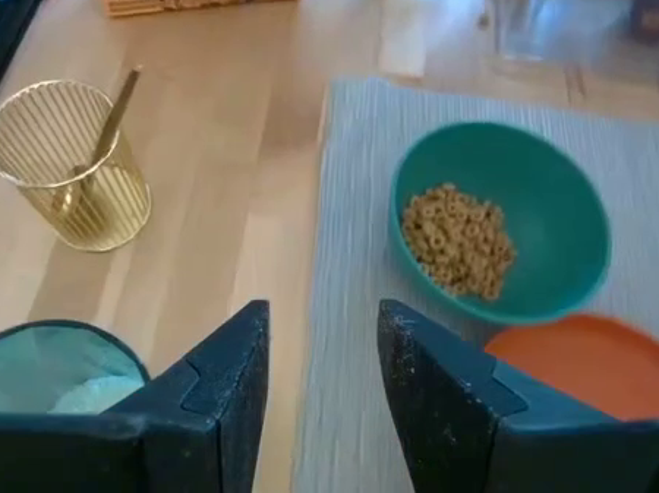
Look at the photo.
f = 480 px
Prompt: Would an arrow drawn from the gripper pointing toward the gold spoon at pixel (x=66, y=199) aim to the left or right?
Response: left

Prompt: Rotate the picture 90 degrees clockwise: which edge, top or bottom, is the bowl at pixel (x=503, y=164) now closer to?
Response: bottom

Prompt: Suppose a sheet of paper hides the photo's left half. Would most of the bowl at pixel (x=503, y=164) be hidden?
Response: no

